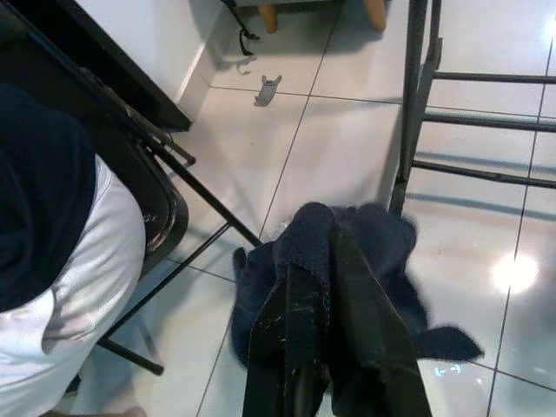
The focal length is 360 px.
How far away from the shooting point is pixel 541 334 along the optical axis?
0.595 m

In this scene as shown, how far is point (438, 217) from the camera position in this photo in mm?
708

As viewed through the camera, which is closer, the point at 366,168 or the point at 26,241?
the point at 26,241

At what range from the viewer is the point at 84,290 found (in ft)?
1.351

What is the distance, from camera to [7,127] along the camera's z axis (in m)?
0.353

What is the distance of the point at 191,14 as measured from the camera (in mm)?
926

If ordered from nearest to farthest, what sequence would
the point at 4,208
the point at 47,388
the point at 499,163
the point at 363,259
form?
1. the point at 363,259
2. the point at 4,208
3. the point at 47,388
4. the point at 499,163

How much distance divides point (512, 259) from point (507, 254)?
0.012 meters

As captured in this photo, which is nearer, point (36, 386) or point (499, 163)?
point (36, 386)

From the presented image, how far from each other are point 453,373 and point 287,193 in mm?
499

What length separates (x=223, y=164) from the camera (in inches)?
37.25

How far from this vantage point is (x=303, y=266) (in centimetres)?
7.6

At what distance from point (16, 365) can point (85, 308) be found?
0.083 m

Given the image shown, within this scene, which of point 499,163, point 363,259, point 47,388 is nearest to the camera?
point 363,259

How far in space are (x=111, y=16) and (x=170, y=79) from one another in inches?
7.89

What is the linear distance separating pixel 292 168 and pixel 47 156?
22.48 inches

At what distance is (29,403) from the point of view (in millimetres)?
453

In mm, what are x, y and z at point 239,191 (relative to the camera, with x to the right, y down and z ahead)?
(-107, -38, 903)

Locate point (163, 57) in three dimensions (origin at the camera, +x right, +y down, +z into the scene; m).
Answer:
(-0.302, -0.383, 0.903)

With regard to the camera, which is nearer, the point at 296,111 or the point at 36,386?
the point at 36,386

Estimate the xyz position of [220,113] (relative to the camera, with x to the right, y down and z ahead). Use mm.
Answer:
(-173, -265, 1001)

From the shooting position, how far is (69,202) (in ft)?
1.257
